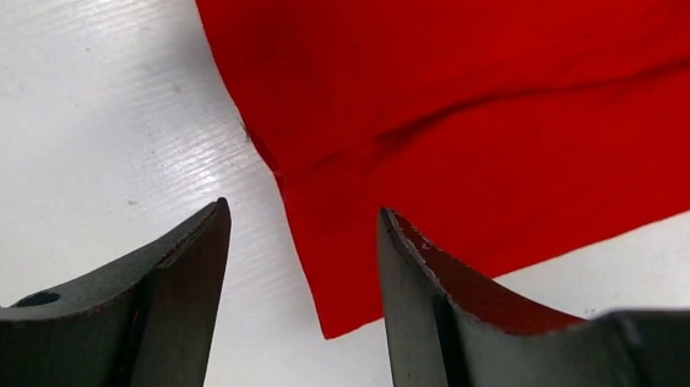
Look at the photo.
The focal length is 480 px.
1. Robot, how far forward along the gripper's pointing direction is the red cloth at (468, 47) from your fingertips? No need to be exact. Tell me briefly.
0.12m more.
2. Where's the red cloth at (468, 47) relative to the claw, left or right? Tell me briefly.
Right for the red cloth at (468, 47).
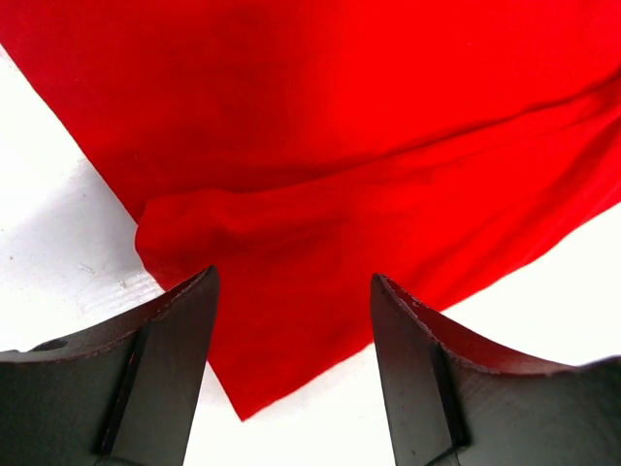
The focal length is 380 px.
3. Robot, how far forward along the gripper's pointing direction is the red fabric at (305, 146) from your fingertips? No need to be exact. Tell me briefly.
0.06m more.
